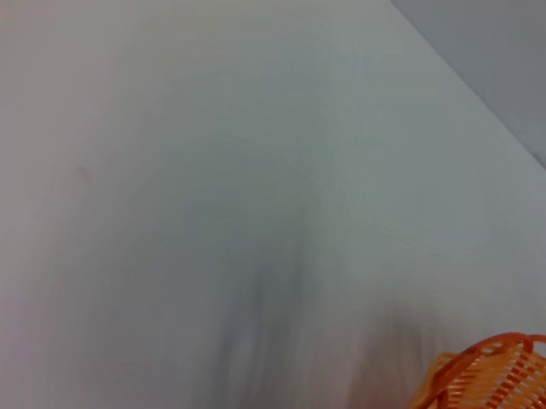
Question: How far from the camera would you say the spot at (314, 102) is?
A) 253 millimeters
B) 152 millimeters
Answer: A

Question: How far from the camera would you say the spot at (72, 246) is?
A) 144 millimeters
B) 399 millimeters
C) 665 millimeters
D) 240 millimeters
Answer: A

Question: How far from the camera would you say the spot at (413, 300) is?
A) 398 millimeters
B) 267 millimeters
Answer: B

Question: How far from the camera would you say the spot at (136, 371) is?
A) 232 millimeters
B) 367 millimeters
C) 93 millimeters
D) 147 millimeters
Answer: D

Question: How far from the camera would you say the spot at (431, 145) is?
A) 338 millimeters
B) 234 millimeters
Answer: A

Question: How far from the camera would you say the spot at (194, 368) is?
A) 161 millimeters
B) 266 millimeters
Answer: A

